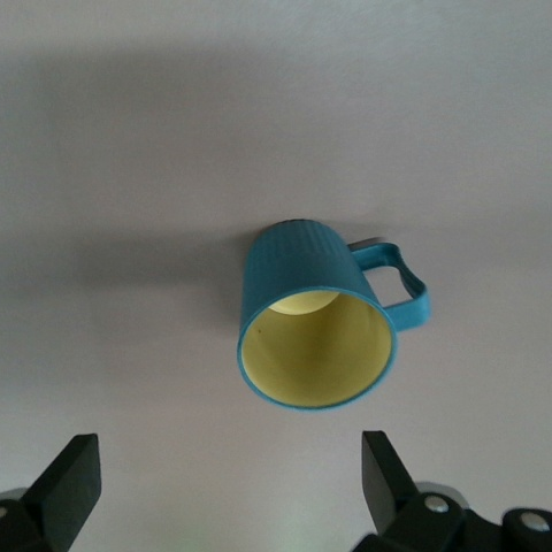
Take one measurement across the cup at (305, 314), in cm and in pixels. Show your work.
Real span ≈ 8.3 cm
Endpoints: (243, 296), (397, 342)
Span in the image = √((397 − 243)² + (342 − 296)²) = 161 px
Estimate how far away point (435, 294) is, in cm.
31.9
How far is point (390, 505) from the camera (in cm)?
11.5
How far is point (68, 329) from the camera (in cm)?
32.6
